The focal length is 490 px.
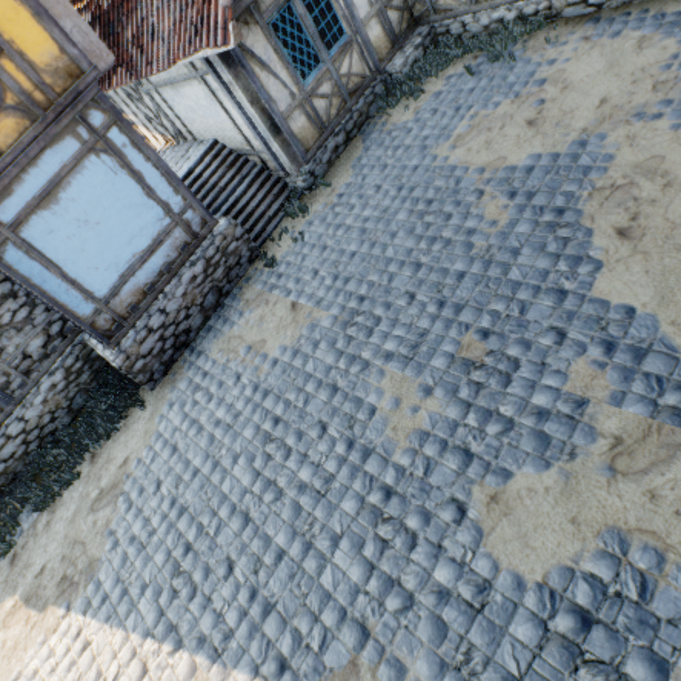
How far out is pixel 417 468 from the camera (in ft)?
18.2

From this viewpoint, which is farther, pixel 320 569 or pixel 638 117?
pixel 638 117

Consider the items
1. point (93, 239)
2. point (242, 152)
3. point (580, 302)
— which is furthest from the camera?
point (242, 152)

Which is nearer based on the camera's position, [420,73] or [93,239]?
[93,239]

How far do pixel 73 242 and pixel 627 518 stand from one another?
771 cm

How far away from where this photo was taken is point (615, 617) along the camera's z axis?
4.17m

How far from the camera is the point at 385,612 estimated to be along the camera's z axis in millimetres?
4896

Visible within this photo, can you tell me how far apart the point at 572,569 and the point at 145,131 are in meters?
12.6

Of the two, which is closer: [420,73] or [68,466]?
[68,466]

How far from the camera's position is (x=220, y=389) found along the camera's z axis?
7786mm

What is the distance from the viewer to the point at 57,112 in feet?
21.6

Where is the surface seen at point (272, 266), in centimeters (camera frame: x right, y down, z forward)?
(-130, -138, 897)

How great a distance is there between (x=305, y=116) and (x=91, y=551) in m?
8.45

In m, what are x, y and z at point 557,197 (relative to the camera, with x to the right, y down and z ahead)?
(2.80, -1.91, 6.79)

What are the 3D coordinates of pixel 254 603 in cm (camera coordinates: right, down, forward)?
(-100, 291, 553)

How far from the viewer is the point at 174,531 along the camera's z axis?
21.7 ft

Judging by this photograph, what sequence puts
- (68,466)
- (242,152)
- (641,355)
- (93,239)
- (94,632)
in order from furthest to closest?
(242,152), (68,466), (93,239), (94,632), (641,355)

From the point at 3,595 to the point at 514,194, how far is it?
9.93m

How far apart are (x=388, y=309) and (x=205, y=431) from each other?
331cm

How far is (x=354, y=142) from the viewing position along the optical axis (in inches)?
400

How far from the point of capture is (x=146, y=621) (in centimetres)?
601

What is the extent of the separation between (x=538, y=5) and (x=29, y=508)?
12.9 metres

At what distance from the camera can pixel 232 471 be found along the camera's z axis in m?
6.73
